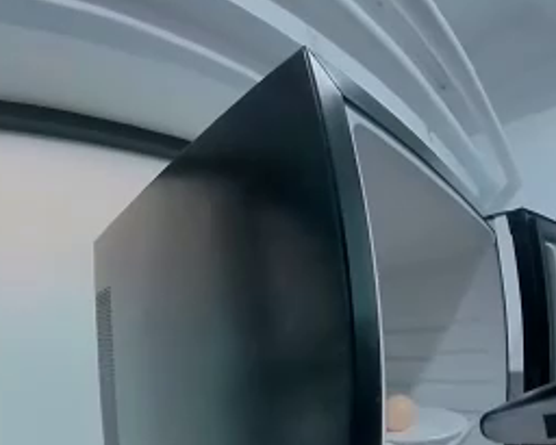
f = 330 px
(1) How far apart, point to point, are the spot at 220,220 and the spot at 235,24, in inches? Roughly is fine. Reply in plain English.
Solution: roughly 41 inches
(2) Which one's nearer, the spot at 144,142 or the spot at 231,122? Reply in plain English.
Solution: Going with the spot at 231,122.
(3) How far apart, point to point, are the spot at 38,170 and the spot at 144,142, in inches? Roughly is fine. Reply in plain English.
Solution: Looks like 14 inches.
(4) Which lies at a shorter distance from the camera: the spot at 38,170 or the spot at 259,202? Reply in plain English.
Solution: The spot at 259,202, I think.
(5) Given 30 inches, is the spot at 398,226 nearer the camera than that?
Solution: yes
